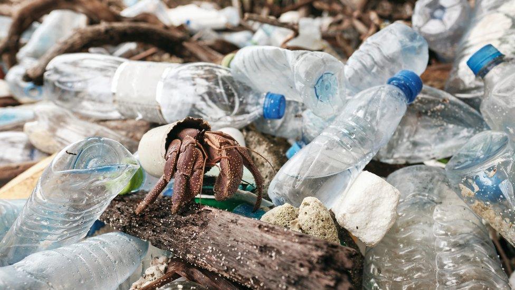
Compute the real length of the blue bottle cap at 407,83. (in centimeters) That's around 3.3 cm.
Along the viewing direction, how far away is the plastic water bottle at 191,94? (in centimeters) 64.0 cm.
